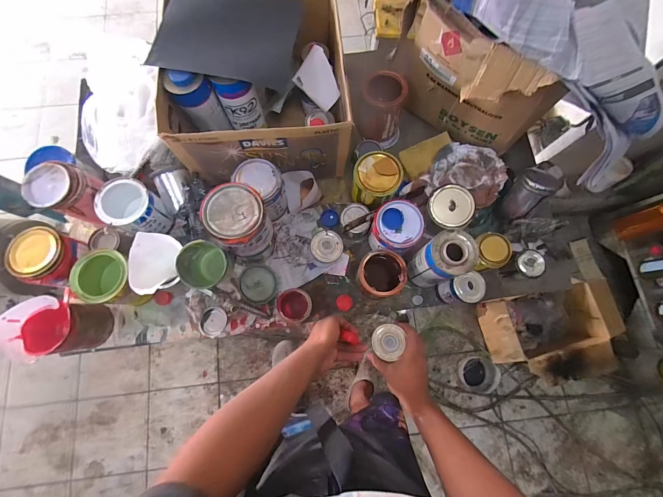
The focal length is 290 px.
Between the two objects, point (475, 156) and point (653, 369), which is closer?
point (475, 156)

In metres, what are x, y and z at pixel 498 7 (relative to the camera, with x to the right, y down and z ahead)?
(0.262, -0.379, 0.461)

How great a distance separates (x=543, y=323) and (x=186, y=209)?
1451 millimetres

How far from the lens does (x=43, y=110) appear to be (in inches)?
59.98

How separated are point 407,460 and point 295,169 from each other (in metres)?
0.65

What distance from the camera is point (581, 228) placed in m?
1.51

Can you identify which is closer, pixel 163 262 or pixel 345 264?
pixel 163 262

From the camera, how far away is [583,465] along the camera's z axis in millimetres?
1265

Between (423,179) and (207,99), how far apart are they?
0.54 m

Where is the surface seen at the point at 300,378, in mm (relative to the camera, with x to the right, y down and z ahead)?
(-48, 199, 450)

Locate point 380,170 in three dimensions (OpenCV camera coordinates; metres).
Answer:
(0.106, -0.171, 0.640)

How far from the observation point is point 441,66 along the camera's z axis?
62.9cm

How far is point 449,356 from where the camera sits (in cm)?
132.1

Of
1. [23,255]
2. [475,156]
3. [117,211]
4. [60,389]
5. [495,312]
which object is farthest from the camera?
[60,389]

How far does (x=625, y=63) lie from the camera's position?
0.53 metres

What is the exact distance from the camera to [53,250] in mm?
564

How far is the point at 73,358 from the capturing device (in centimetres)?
129.8

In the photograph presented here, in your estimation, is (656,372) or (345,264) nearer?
(345,264)

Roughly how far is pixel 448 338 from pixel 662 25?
1342 millimetres

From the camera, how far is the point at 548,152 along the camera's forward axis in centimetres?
116.6

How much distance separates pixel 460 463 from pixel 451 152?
657 mm

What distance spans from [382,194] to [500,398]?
120.6 centimetres

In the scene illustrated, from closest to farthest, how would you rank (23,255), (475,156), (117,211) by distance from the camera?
(23,255) → (117,211) → (475,156)
